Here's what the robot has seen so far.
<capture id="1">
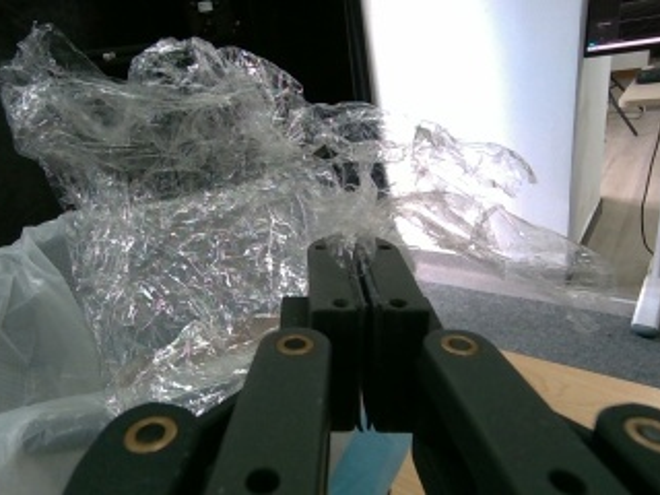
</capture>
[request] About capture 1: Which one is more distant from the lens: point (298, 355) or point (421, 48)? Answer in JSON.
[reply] {"value": "point (421, 48)"}
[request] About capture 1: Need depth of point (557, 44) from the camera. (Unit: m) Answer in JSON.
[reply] {"value_m": 1.42}
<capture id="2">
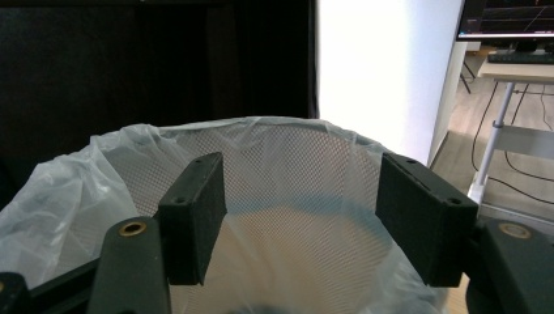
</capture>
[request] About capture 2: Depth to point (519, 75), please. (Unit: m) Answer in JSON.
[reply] {"value_m": 1.11}
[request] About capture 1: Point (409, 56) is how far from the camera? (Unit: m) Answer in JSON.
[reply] {"value_m": 1.65}
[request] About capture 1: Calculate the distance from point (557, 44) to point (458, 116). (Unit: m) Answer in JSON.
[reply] {"value_m": 0.37}
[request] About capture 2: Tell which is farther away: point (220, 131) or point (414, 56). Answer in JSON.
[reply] {"value": "point (414, 56)"}
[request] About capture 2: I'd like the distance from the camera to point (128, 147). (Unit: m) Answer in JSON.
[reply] {"value_m": 0.23}
